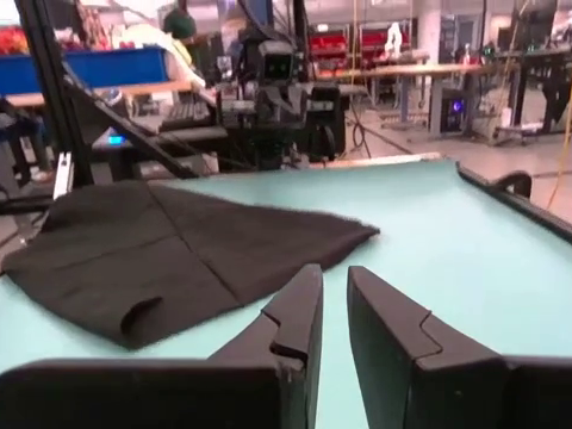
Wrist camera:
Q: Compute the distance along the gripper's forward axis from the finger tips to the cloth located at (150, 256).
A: 0.333 meters
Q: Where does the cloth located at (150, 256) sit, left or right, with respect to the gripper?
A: left
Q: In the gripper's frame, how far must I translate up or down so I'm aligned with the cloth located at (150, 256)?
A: down by 0.161 meters
